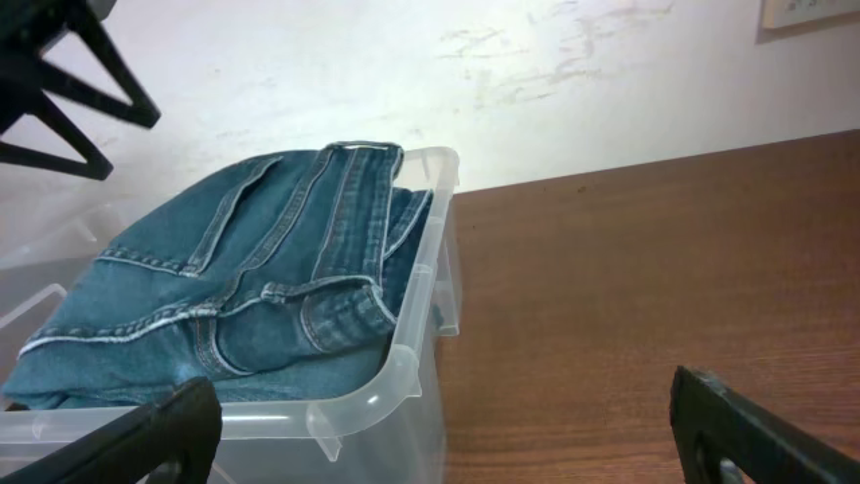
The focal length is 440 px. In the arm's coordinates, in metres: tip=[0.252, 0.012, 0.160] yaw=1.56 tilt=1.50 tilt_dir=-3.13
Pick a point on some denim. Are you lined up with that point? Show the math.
Denim: at (239, 293)
Spot straight below the gripper: below the image
Gap right in the image ~ -0.117 m
Gap up in the image ~ 0.132 m
Image right, in the arm's axes = (cos(yaw), sin(yaw)) = (cos(1.56), sin(1.56)) = (0.011, 1.000)
Image up, in the arm's axes = (-sin(yaw), cos(yaw)) = (-1.000, 0.011)
Move = gap right * image right + gap up * image up = -0.117 * (0.011, 1.000) + 0.132 * (-1.000, 0.011) = (-0.133, -0.116) m
Goal = tip + move = (0.252, 0.012) + (-0.133, -0.116) = (0.119, -0.104) m
Length of the move = sqrt((-0.133)**2 + (-0.116)**2) = 0.176 m
Lined up (within 0.02 m)? 0.176 >= 0.02, so no
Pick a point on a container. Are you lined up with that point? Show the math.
Container: at (273, 436)
Spot straight below the gripper: below the image
Gap right in the image ~ -0.064 m
Gap up in the image ~ 0.033 m
Image right, in the arm's axes = (cos(yaw), sin(yaw)) = (cos(1.56), sin(1.56)) = (0.011, 1.000)
Image up, in the arm's axes = (-sin(yaw), cos(yaw)) = (-1.000, 0.011)
Move = gap right * image right + gap up * image up = -0.064 * (0.011, 1.000) + 0.033 * (-1.000, 0.011) = (-0.034, -0.064) m
Goal = tip + move = (0.252, 0.012) + (-0.034, -0.064) = (0.218, -0.052) m
Length of the move = sqrt((-0.034)**2 + (-0.064)**2) = 0.072 m
Lined up (within 0.02 m)? 0.072 >= 0.02, so no
